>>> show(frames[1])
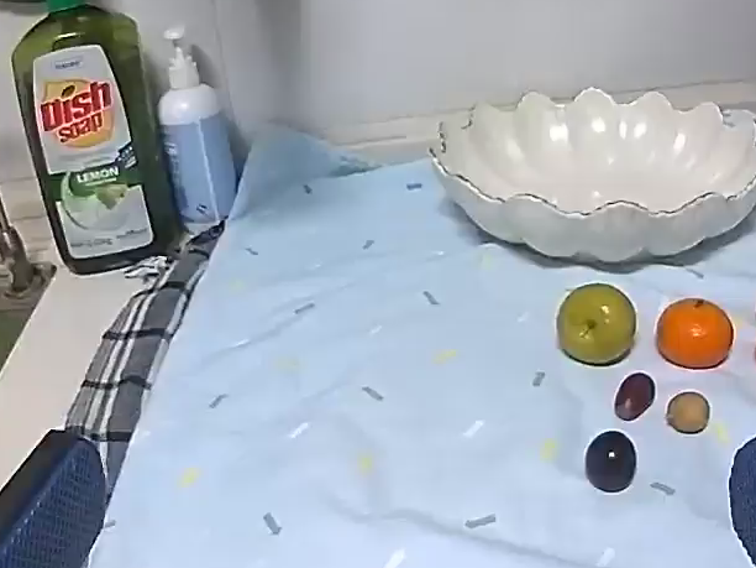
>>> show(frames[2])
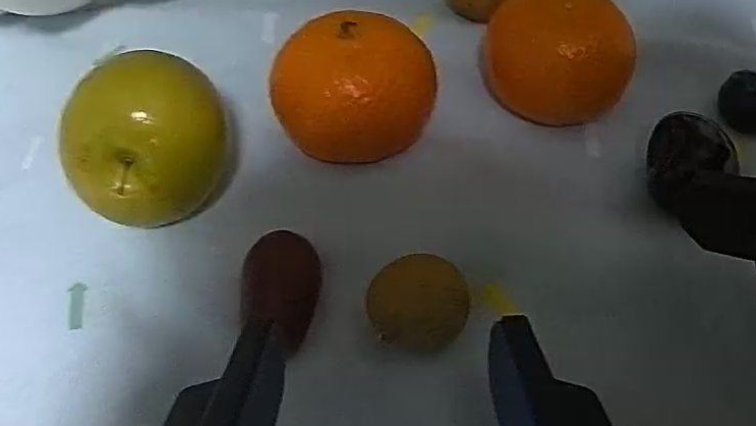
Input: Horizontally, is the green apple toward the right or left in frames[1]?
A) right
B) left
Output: A) right
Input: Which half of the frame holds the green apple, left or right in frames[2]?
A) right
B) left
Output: B) left
